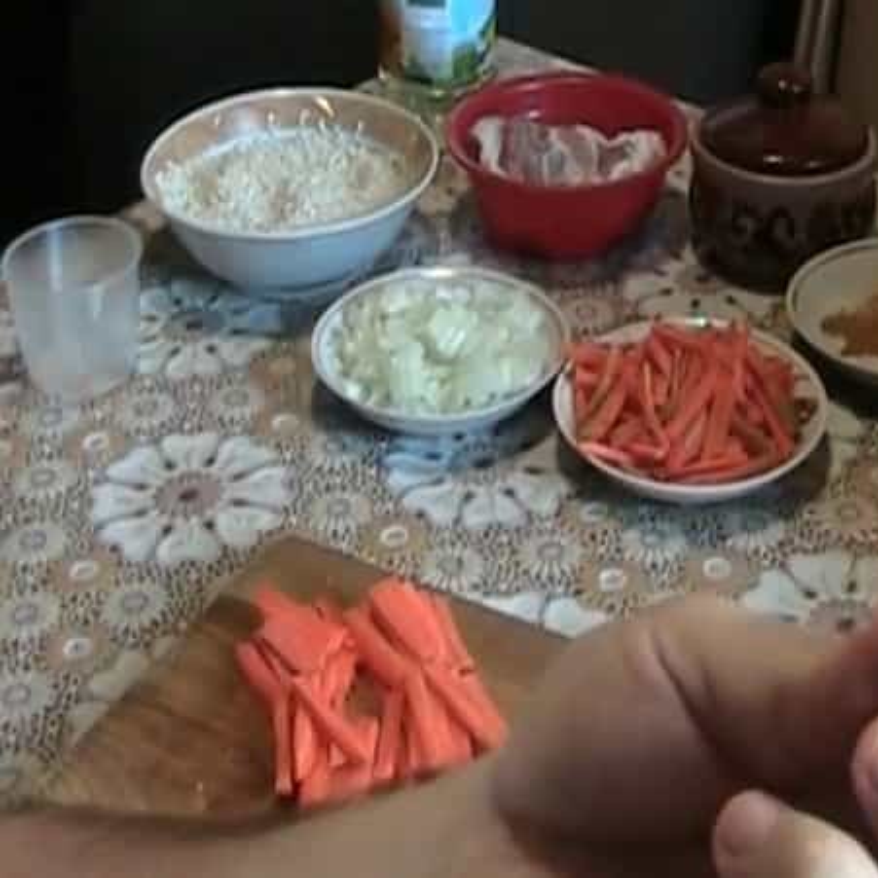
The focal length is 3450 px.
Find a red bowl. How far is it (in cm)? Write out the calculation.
Location: (565, 205)
Edges: (472, 187), (684, 127)
Size in the image = √((684 − 472)² + (187 − 127)²) = 220 px
True size ≈ 14.9 cm
Depth = focal length × true size ÷ size in the image = 3450 × 14.9 ÷ 220 = 233.7 cm
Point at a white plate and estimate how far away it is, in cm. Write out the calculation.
Location: (701, 491)
Edges: (559, 431), (826, 417)
Size in the image = √((826 − 559)² + (431 − 417)²) = 267 px
True size ≈ 16.6 cm
Depth = focal length × true size ÷ size in the image = 3450 × 16.6 ÷ 267 = 214.5 cm
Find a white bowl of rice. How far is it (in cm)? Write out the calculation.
Location: (291, 185)
Edges: (150, 197), (435, 170)
Size in the image = √((435 − 150)² + (197 − 170)²) = 286 px
True size ≈ 19.3 cm
Depth = focal length × true size ÷ size in the image = 3450 × 19.3 ÷ 286 = 232.8 cm
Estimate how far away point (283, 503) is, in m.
2.107
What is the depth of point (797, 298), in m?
2.260
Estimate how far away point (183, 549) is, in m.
2.069
